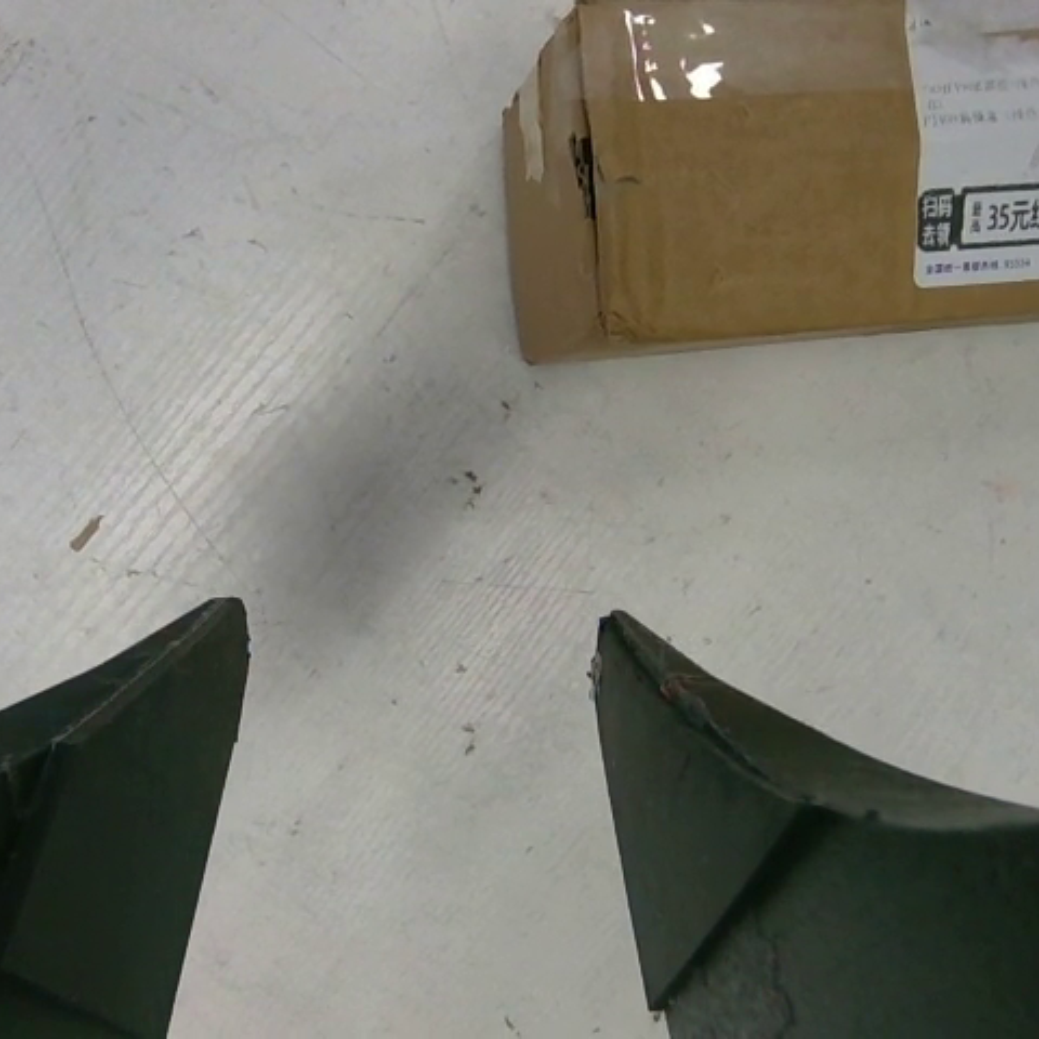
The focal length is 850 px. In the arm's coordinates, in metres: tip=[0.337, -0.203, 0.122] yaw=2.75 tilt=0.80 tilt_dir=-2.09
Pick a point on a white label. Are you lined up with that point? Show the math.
White label: pixel (1029, 174)
Spot straight below the gripper: (387, 551)
Error right in the picture ≈ 0.140 m
Error up in the picture ≈ 0.093 m
Picture right, in the arm's axes = (cos(yaw), sin(yaw)) = (cos(2.75), sin(2.75)) = (-0.924, 0.382)
Picture up, in the arm's axes = (-sin(yaw), cos(yaw)) = (-0.382, -0.924)
Move = error right × picture right + error up × picture up = 0.140 × (-0.924, 0.382) + 0.093 × (-0.382, -0.924) = (-0.165, -0.032) m
Target = tip + move = (0.337, -0.203) + (-0.165, -0.032) = (0.172, -0.235) m
Distance to move = √((-0.165)² + (-0.032)²) = 0.168 m
Lined up (within 0.02 m)? 0.168 ≥ 0.02, so no
